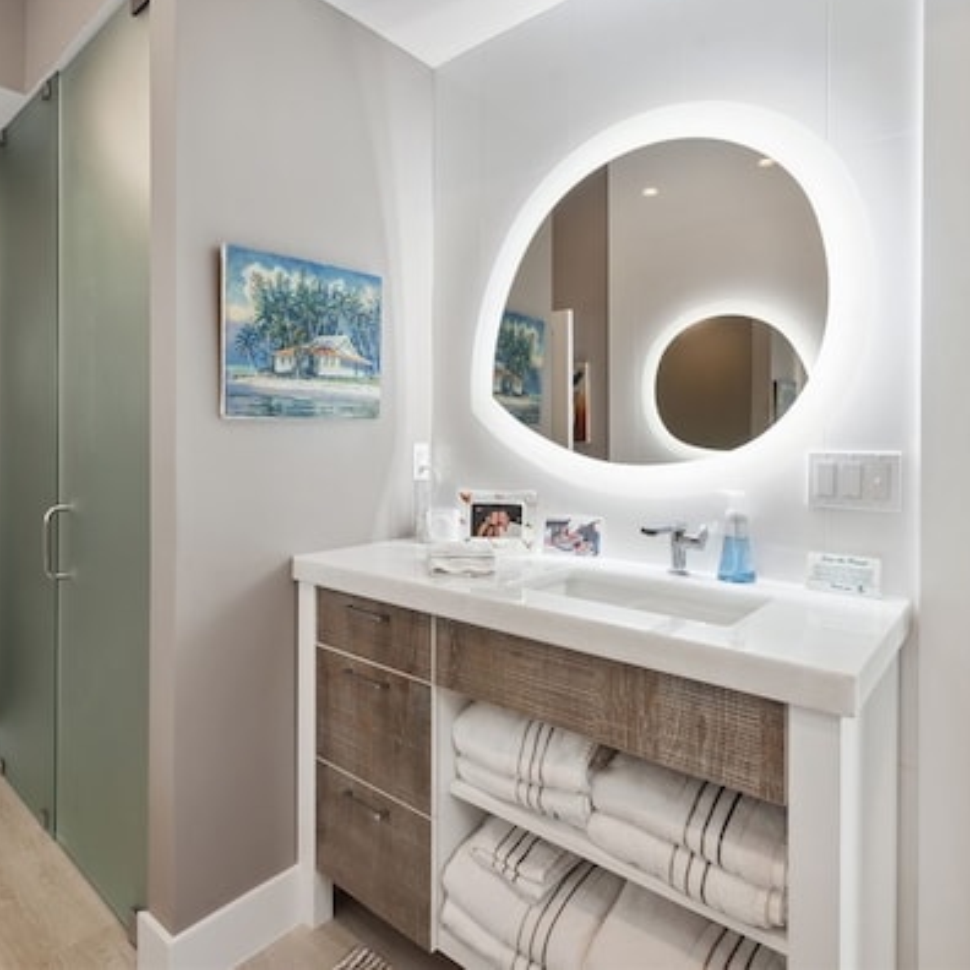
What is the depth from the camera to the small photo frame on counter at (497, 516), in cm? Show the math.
Opposite edges: (459, 502), (537, 502)
True size across the view: about 22.4 cm
Size in pixels = 537 - 459 = 78 px
Focal length: about 660 px
Depth = focal length * true size / size in pixels = 660 * 22.4 / 78 = 189.5 cm
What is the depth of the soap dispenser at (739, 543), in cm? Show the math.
Opposite edges: (742, 512), (735, 583)
True size across the view: about 16.0 cm
Size in pixels = sqrt((742 - 735)^2 + (583 - 512)^2) = 71 px
Depth = focal length * true size / size in pixels = 660 * 16.0 / 71 = 148.7 cm
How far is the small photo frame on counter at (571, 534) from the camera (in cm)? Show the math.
Opposite edges: (543, 534), (601, 537)
True size across the view: about 15.7 cm
Size in pixels = sqrt((601 - 543)^2 + (537 - 534)^2) = 58 px
Depth = focal length * true size / size in pixels = 660 * 15.7 / 58 = 178.7 cm
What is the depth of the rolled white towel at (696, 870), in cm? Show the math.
Opposite edges: (585, 830), (786, 915)
True size across the view: about 36.1 cm
Size in pixels = sqrt((786 - 585)^2 + (915 - 830)^2) = 218 px
Depth = focal length * true size / size in pixels = 660 * 36.1 / 218 = 109.3 cm
